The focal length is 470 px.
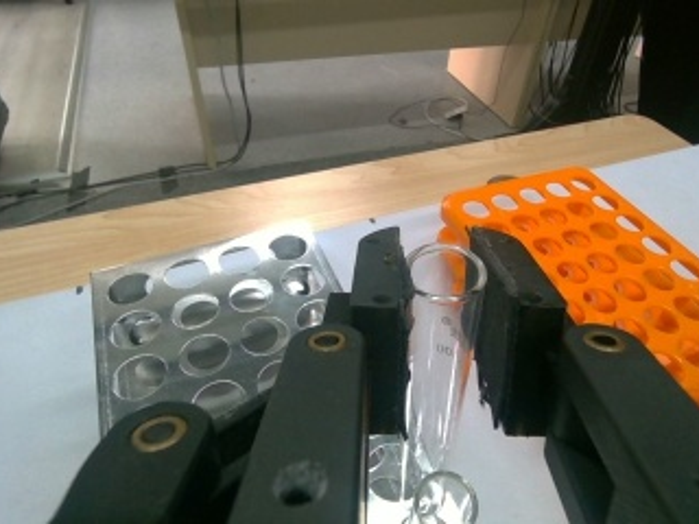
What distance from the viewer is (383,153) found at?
1693 mm

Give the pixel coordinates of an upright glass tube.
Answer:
(442, 328)

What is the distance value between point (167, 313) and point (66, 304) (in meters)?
0.14

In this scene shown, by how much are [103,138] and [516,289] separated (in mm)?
1933

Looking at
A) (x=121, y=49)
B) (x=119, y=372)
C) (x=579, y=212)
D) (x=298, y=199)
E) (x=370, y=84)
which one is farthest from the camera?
(x=121, y=49)

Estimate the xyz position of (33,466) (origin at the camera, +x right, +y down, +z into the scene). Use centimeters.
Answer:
(-14.5, 9.4, 22.8)

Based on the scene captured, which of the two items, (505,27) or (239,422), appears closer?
(239,422)

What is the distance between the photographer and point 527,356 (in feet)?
0.26

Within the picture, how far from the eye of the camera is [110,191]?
151.6 cm

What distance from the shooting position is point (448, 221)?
297 millimetres

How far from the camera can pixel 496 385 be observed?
0.277 ft

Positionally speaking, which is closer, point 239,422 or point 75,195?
point 239,422

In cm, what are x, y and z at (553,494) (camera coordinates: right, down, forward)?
(9.7, 11.1, 21.7)

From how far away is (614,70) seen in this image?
1.30 meters

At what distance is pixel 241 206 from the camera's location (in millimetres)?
401

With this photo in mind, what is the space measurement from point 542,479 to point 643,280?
12.2 cm

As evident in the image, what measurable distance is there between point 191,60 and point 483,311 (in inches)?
57.66

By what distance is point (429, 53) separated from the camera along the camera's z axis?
2.39 meters
